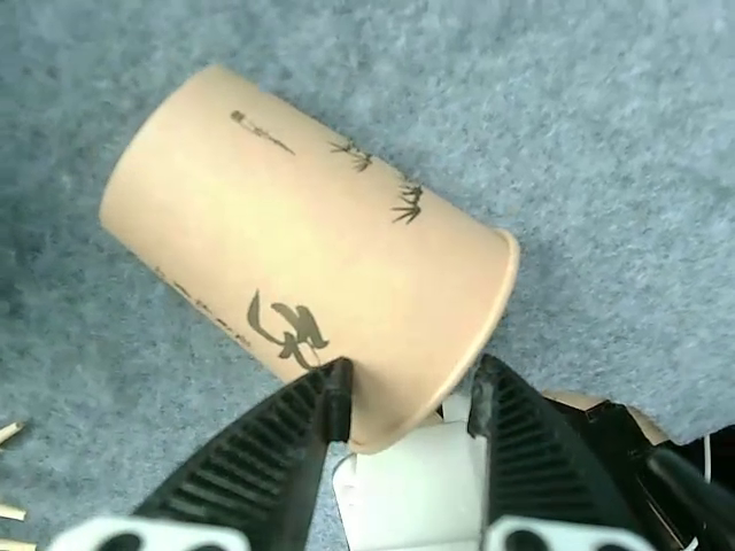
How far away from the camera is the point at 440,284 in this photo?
0.405 feet

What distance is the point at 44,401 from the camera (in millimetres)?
211

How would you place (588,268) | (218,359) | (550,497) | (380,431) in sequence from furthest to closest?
(218,359), (588,268), (380,431), (550,497)

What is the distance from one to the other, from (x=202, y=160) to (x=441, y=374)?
0.258ft

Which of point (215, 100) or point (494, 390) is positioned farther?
point (215, 100)

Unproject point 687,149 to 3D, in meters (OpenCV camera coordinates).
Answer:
(0.093, -0.038, 0.157)

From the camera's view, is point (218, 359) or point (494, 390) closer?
point (494, 390)

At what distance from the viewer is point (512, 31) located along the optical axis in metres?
0.14

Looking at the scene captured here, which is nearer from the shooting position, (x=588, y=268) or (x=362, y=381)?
(x=362, y=381)

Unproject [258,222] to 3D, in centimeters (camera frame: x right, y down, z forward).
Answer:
(-3.0, -1.3, 12.7)

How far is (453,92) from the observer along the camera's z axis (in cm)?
15.1

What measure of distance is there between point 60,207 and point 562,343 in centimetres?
18.0

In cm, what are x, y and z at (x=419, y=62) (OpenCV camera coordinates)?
(1.1, -6.1, 14.7)

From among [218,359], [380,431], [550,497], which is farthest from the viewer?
[218,359]

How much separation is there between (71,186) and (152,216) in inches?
2.11

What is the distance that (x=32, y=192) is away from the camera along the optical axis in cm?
16.7

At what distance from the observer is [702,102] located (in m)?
0.15

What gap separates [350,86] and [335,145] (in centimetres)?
2.3

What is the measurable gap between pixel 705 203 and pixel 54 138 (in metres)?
0.20

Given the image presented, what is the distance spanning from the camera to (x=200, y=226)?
0.13 meters

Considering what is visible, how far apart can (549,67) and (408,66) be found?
4.0cm

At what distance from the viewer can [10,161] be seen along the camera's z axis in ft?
0.53

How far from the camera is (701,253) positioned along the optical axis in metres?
0.17
